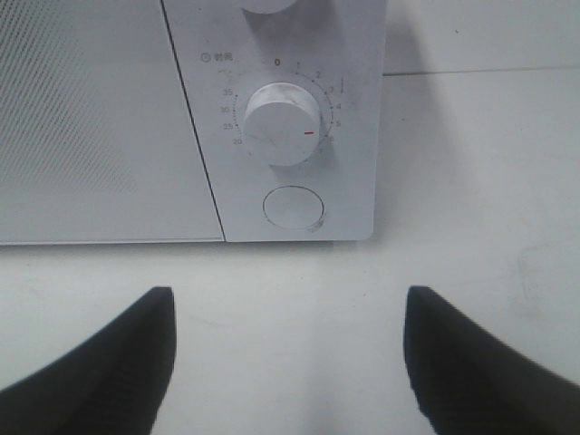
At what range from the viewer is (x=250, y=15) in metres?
0.19

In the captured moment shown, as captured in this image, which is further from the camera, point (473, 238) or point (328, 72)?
point (473, 238)

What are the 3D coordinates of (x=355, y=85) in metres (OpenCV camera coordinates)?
(0.030, -0.053, 0.209)

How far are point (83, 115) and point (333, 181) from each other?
0.13 metres

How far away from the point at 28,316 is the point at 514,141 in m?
0.37

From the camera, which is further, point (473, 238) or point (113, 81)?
point (473, 238)

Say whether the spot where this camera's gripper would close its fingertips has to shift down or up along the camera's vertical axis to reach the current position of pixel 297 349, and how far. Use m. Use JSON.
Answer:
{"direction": "down", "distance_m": 0.050}

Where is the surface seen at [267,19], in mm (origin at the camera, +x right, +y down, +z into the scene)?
(-10, -76, 192)

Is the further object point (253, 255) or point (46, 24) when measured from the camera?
point (253, 255)

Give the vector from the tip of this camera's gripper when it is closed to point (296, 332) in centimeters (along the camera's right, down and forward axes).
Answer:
(0.3, 4.3, 13.4)

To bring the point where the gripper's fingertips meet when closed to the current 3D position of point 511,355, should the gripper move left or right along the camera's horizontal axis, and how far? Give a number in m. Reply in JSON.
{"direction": "right", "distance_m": 0.041}

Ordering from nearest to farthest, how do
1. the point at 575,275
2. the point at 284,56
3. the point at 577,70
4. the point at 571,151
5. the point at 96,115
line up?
the point at 284,56, the point at 96,115, the point at 575,275, the point at 571,151, the point at 577,70

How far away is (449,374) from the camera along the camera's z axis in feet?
0.31

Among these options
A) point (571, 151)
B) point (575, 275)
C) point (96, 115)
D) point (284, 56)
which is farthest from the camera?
point (571, 151)

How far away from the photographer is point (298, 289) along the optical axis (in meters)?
0.28

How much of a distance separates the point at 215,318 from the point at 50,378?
195mm

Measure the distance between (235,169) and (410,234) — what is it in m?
0.13

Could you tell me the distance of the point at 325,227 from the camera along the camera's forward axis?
272 mm

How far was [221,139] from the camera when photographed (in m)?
0.23

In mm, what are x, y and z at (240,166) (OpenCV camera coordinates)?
(-27, -18, 245)

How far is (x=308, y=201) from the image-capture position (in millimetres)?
258

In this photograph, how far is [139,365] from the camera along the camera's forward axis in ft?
0.30

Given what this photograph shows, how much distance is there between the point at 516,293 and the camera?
263 mm

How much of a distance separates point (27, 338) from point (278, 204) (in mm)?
165

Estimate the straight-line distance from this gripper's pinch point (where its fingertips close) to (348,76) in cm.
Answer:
12.5

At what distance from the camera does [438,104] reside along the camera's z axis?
1.386ft

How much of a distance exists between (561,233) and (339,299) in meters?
0.15
